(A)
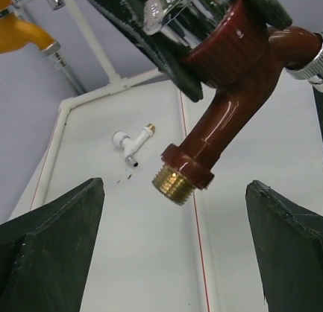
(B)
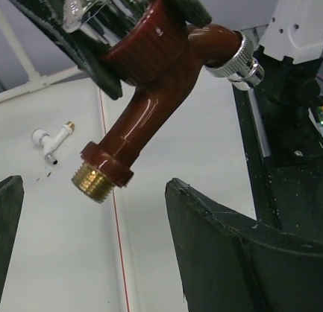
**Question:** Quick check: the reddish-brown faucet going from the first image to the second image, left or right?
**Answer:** left

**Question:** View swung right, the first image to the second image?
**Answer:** yes

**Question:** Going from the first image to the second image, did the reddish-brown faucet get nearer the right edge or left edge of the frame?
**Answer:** left edge

